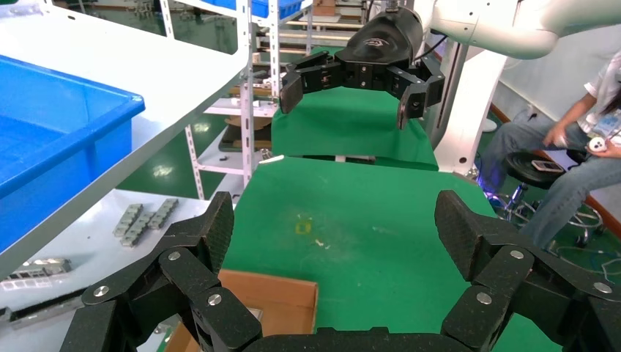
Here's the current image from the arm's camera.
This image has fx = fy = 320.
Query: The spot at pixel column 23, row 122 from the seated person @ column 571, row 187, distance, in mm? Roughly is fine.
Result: 1904mm
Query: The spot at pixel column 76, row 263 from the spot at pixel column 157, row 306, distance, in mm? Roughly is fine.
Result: 796mm
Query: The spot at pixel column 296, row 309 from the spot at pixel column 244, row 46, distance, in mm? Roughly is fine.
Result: 523mm
